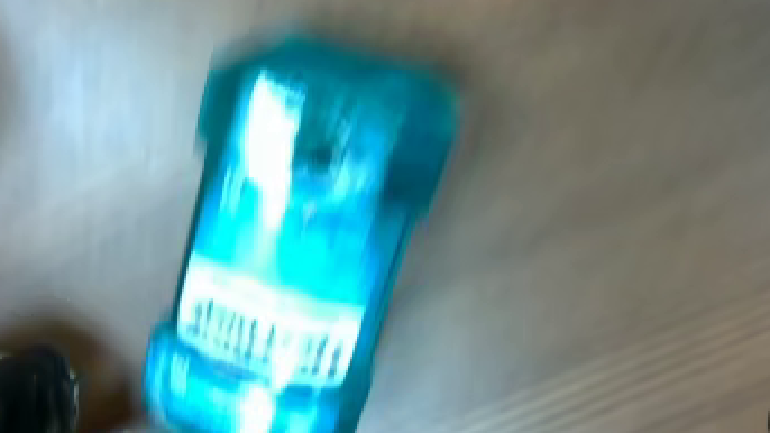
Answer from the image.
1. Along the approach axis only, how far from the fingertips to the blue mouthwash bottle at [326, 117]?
110 millimetres
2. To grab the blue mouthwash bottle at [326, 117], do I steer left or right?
left
